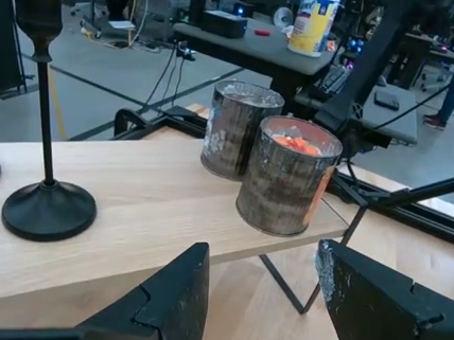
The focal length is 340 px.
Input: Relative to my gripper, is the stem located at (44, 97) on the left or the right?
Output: Left.
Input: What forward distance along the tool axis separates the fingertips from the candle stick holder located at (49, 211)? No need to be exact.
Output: 0.14 meters.
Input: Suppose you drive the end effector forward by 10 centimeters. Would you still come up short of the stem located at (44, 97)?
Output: Yes.
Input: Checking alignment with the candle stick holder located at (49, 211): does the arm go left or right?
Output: Left.
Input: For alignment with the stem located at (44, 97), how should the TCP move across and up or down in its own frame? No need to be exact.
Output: Left 0.13 meters and up 0.04 meters.
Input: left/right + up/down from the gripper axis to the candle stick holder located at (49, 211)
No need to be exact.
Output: Left 0.15 meters and down 0.05 meters.
